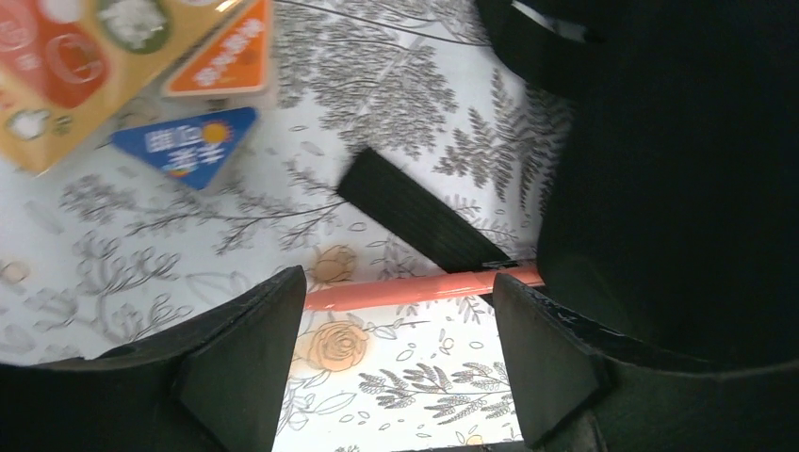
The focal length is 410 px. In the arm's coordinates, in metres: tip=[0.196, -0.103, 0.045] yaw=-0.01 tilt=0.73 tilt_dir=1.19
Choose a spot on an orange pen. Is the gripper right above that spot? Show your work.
Orange pen: at (376, 293)
Spot straight below the gripper: (370, 255)
Offset right in the image: about 0.001 m
Offset up in the image: about -0.017 m
Image right, in the arm's axes = (cos(yaw), sin(yaw)) = (cos(-0.01), sin(-0.01)) = (1.000, -0.010)
Image up, in the arm's axes = (-sin(yaw), cos(yaw)) = (0.010, 1.000)
Move = offset right * image right + offset up * image up = 0.001 * (1.000, -0.010) + (-0.017) * (0.010, 1.000) = (0.001, -0.017) m
New position = tip + move = (0.196, -0.103) + (0.001, -0.017) = (0.197, -0.120) m
Distance to move = sqrt(0.001^2 + (-0.017)^2) = 0.017 m
Lined up (within 0.02 m)? 0.017 < 0.02, so yes
